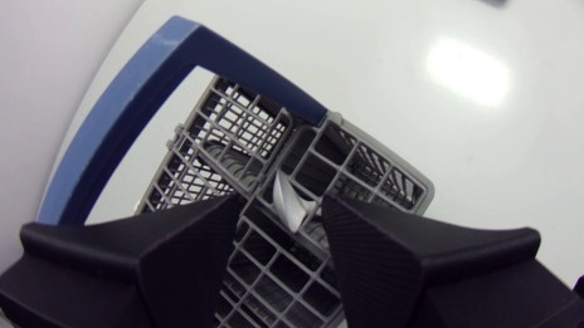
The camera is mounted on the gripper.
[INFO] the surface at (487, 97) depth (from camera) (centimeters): 20.7
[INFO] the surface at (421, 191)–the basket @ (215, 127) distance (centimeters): 11.8
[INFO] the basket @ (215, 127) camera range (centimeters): 16.4
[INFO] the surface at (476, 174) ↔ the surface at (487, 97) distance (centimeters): 7.0
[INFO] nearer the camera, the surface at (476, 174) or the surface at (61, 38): surface at (476, 174)
